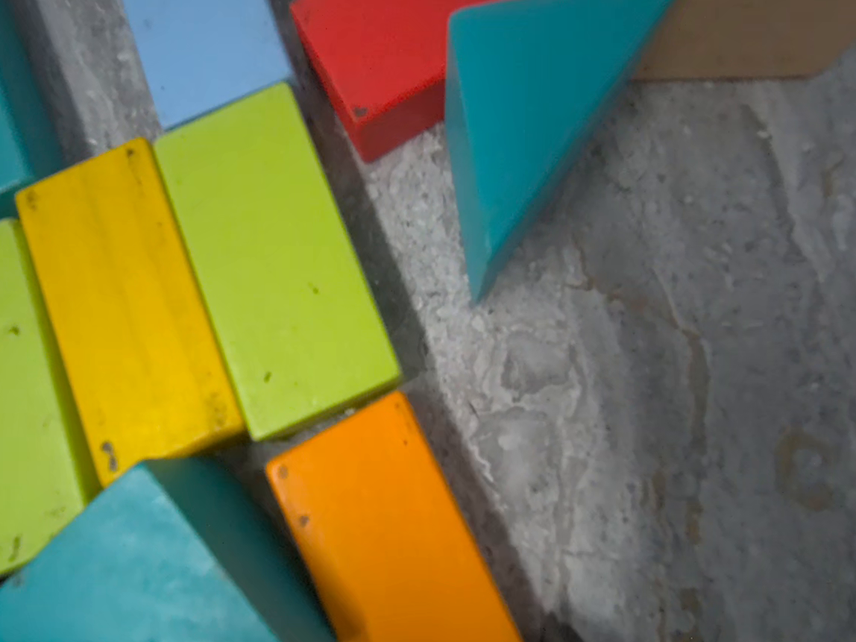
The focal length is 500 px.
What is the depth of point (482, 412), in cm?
9.9
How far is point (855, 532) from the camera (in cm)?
9.4
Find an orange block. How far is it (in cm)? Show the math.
Pixel: (397, 579)
Opposite edges: (332, 625), (482, 556)
Apparent size = √((482 - 332)² + (625 - 556)²) = 165 px
Actual size ≈ 2.7 cm
Depth = focal length · actual size / apparent size = 500 · 2.7 / 165 = 8.2 cm
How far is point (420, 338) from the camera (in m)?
0.101
